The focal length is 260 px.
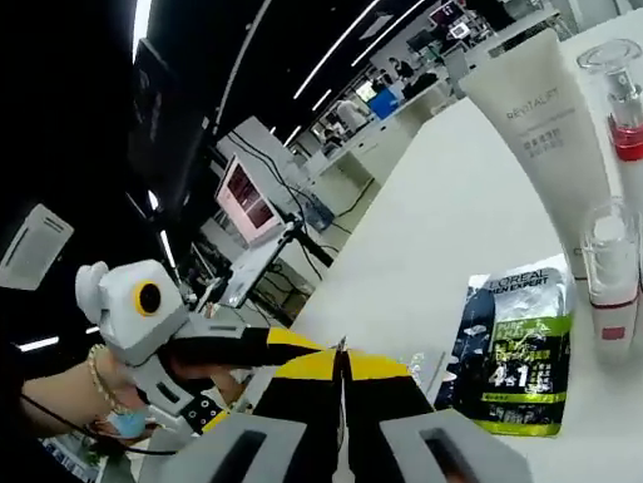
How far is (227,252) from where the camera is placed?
5000 millimetres

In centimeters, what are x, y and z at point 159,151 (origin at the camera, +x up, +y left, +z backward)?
(27.0, 50.4, -67.3)

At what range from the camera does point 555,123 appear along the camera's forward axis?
7.8 centimetres

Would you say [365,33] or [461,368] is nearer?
[461,368]

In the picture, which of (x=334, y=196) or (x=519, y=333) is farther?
(x=334, y=196)

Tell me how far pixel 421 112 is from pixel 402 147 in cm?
48.5

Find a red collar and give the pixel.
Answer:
(641,146)

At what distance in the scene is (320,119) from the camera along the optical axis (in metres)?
5.442

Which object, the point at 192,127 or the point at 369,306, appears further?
the point at 192,127

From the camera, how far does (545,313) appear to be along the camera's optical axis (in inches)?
5.98

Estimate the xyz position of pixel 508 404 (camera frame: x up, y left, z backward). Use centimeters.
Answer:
(-12.2, -13.2, -13.0)

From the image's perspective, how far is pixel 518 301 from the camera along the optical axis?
184 mm

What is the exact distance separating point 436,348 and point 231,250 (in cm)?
512.6

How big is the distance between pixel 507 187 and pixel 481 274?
155 millimetres

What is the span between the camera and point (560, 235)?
11.6 centimetres

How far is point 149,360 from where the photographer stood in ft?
0.533

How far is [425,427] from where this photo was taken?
50 millimetres

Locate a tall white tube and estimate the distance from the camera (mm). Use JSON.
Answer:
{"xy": [535, 121], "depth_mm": 85}

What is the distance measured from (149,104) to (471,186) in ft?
2.632
